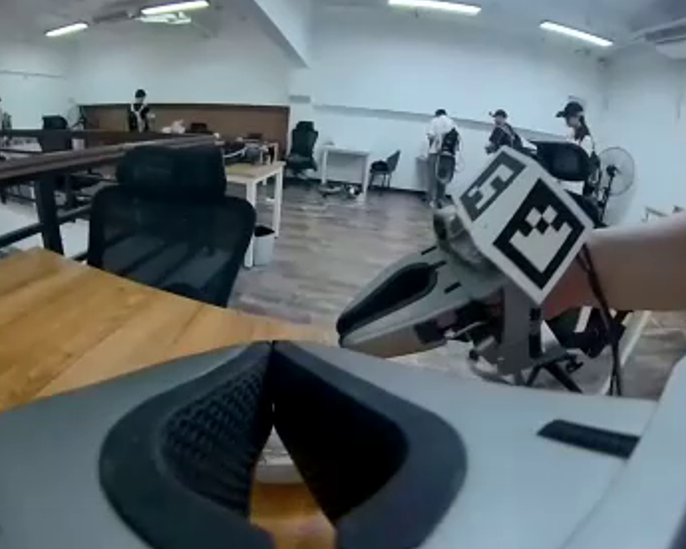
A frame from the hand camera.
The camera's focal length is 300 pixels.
Judging by eye, the spot at pixel (239, 118) is 4.78 m from the camera.
The actual distance between the spot at pixel (239, 118) and the spot at pixel (166, 323) is close to 5.40 m.
Comparing how far the spot at pixel (398, 178) and the spot at pixel (458, 6) are from the camera, the nearer is the spot at pixel (458, 6).
